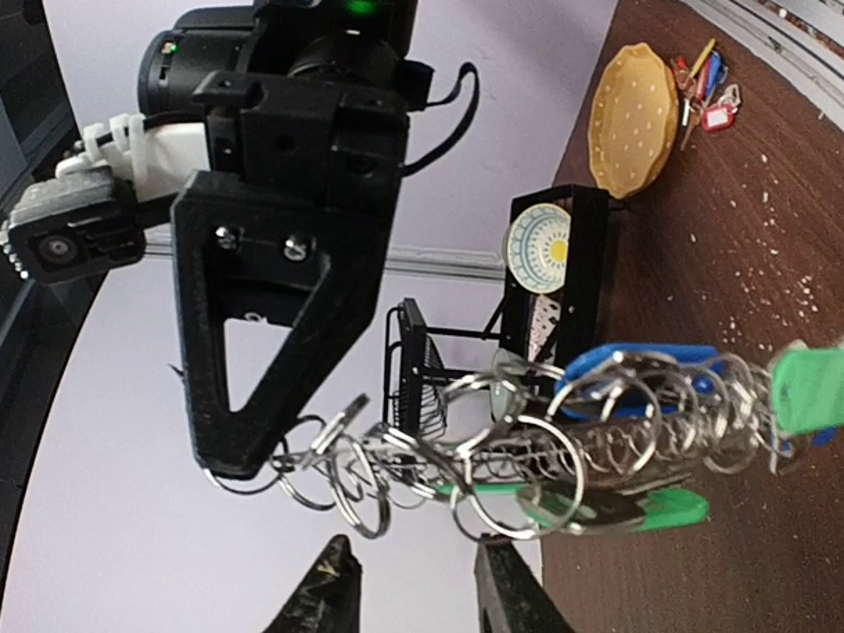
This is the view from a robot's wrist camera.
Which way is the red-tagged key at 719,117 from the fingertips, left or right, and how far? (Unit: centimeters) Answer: 27.6 cm right to line up with the red-tagged key at 719,117.
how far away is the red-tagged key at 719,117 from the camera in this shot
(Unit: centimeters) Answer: That's 34.2 cm.
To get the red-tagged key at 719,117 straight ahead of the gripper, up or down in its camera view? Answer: Go up to aim at the red-tagged key at 719,117.
